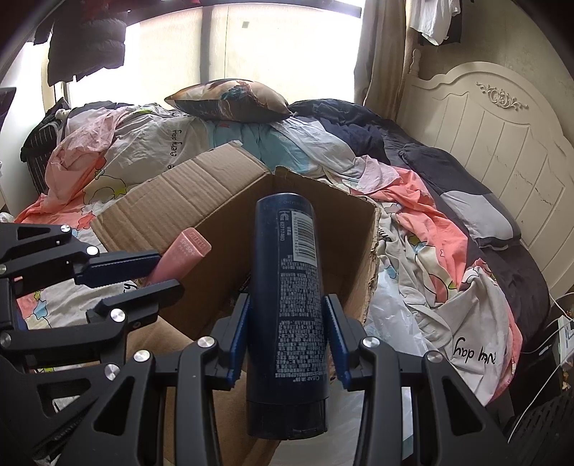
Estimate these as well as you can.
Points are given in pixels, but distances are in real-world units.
Estimate the distance that separates the spot at pixel (383,117) and the spot at pixel (466,257). Roughly is fine. Write numbers in words. Answer: one thousand two hundred ninety-two millimetres
Give me the range from the camera to the spot at pixel (258,89). Roughly is fine. Write numbers in words. Answer: five hundred fifty millimetres
How much farther away does the spot at pixel (383,117) sit than the spot at pixel (211,161)? Roughly is fine. Write numbers in words. Answer: nine hundred seventy-four millimetres
Camera distance of the spot at pixel (466,257)? Roughly is fine. Write numbers in words. Answer: three hundred fifty-four millimetres
The spot at pixel (150,357) is how far from the camera? Roughly is fine. Write numbers in words. Answer: sixty-three millimetres
From where the camera stands, is the spot at pixel (148,231) or the spot at pixel (270,400) closer? Answer: the spot at pixel (270,400)
how far is the spot at pixel (270,400) from the spot at pixel (258,89) in real life
Roughly is fine. Write numbers in words. Answer: seven hundred twenty-eight millimetres
